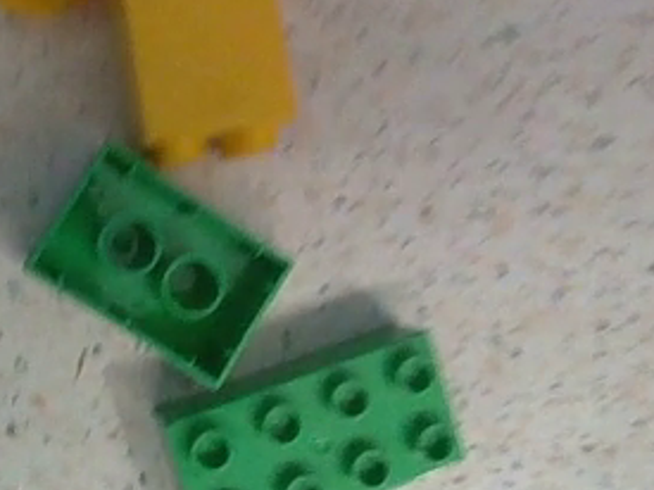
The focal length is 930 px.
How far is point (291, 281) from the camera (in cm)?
22.2
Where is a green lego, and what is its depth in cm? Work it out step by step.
Position in the image: (134, 248)
Edges: (70, 204), (253, 324)
Span in pixels = √((253 - 70)² + (324 - 204)²) = 219 px
Real span ≈ 4.7 cm
Distance from the camera = focal length × real span / span in pixels = 930 × 4.7 / 219 = 20.0 cm
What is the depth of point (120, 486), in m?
0.210
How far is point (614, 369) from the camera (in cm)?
24.2
